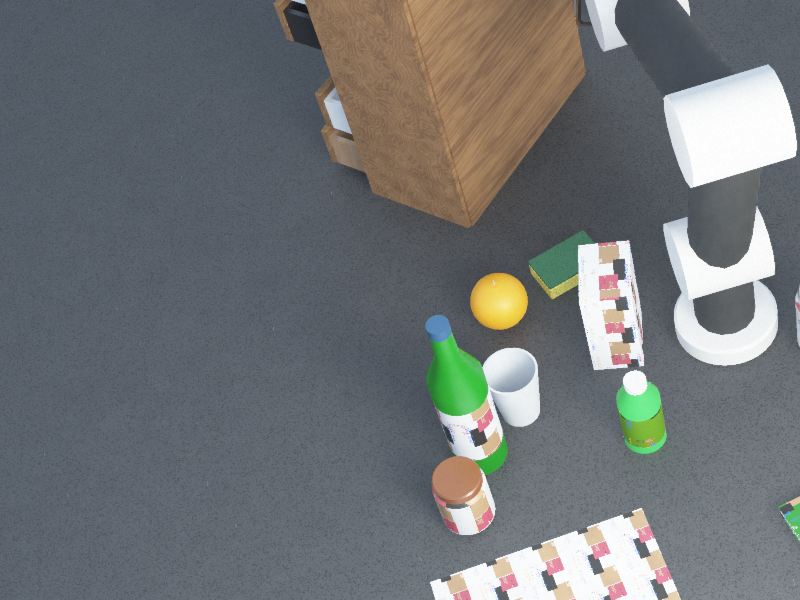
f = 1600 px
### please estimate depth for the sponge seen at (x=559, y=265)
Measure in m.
2.36 m

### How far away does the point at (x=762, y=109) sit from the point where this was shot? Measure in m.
1.74 m

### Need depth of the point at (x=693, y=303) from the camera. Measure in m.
2.22 m

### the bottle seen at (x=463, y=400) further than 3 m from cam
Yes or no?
no

